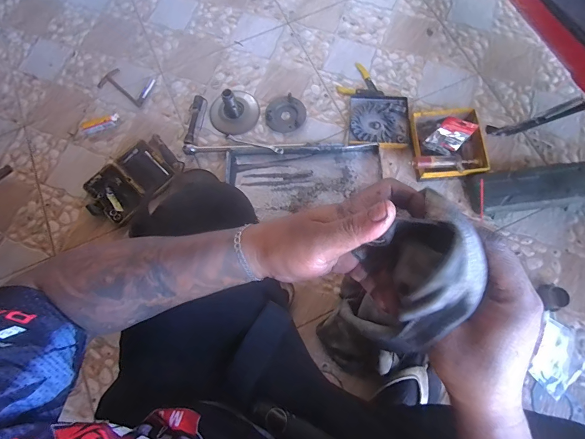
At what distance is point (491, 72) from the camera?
0.92 metres

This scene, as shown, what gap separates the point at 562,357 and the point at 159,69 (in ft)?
4.07

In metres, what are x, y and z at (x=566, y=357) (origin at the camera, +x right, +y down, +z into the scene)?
(0.588, 0.295, 0.705)

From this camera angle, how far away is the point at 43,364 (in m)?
0.28

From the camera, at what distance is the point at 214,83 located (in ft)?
3.16

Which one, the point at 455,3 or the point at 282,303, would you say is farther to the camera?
the point at 455,3

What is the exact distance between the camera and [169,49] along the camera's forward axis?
1007 millimetres

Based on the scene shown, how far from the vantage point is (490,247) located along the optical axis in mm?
218

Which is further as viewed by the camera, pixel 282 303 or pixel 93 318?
pixel 282 303

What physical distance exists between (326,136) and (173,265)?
2.247ft

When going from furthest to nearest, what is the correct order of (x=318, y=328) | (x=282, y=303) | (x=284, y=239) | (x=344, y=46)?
(x=344, y=46) > (x=318, y=328) > (x=282, y=303) > (x=284, y=239)

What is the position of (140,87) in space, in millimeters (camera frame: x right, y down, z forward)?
(-424, -371, 976)

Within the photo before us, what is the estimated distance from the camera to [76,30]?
40.78 inches

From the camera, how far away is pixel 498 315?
0.21 metres

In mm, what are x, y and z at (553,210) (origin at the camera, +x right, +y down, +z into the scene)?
(641, -21, 807)

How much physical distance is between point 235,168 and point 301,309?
38.5cm

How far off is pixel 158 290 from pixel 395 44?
0.98 meters

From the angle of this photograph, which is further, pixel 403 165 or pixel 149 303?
pixel 403 165

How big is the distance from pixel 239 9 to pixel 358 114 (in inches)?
20.37

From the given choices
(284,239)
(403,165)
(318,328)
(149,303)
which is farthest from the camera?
(403,165)

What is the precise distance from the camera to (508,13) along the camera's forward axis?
0.98 meters

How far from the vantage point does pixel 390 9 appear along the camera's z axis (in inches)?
40.05

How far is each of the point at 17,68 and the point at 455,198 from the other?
1.26 metres
